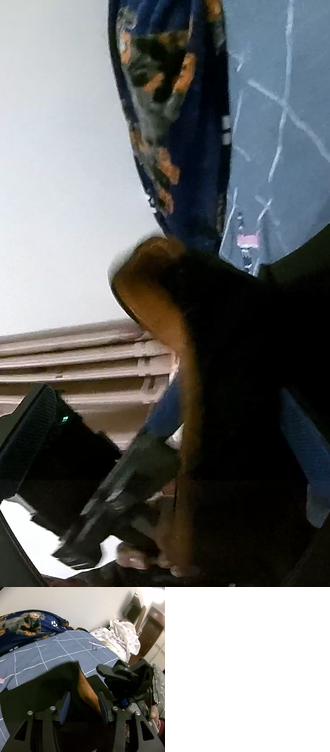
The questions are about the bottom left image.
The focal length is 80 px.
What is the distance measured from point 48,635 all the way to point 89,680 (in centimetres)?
34.4

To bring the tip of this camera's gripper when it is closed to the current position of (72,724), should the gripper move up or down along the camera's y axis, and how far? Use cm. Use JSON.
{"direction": "down", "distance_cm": 10.5}

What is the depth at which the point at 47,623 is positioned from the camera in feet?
1.134

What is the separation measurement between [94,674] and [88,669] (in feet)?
0.123

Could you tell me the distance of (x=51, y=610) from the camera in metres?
0.392

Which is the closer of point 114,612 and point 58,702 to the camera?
point 58,702

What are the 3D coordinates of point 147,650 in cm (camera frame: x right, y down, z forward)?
(311.4, -95.9, 273.3)

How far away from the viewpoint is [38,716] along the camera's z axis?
62mm

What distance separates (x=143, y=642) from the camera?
105.85 inches

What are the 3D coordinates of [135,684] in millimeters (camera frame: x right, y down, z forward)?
(91, 26, 110)

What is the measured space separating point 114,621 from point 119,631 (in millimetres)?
161

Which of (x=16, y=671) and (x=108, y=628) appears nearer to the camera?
(x=16, y=671)

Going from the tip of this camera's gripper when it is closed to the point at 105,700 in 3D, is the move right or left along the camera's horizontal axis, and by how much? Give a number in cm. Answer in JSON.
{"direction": "right", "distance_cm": 2.7}

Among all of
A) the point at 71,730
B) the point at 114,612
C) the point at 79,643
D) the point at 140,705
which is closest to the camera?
the point at 140,705

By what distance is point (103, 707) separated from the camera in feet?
0.265

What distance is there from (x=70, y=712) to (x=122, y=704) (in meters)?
0.136

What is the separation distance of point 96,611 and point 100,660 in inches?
24.93

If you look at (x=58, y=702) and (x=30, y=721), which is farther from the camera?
(x=58, y=702)

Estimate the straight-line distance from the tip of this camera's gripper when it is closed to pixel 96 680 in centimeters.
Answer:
17.5

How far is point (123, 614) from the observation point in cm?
94.1

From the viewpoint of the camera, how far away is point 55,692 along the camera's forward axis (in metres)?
0.209

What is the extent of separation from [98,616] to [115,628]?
289 millimetres

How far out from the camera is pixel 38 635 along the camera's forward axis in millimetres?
329

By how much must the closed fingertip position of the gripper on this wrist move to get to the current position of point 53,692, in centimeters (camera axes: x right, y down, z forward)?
(-8.5, 2.5, 7.8)

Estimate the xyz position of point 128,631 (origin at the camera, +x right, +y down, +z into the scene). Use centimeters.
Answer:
(59.5, -49.9, 80.4)

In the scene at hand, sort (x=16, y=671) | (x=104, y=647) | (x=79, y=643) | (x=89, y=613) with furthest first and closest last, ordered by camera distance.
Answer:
(x=89, y=613), (x=104, y=647), (x=79, y=643), (x=16, y=671)

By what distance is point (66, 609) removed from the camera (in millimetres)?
464
